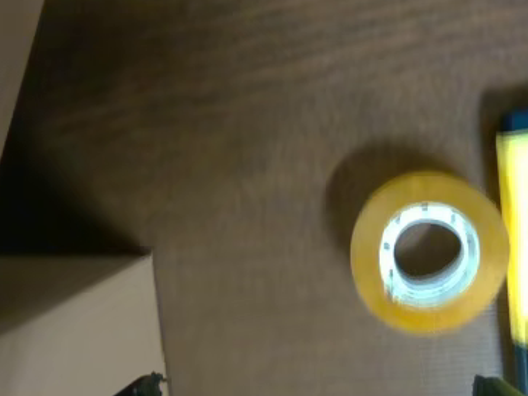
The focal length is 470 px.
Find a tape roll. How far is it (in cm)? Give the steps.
Position in the image: (428, 303)
Edge pixels: (429, 172), (429, 334)
Apparent span = 334 - 172 = 162 px
Real span ~ 5.9 cm
Depth = focal length * real span / apparent span = 470 * 5.9 / 162 = 17.1 cm
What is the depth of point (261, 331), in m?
0.201
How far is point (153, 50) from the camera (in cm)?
18.1
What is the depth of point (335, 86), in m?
0.175
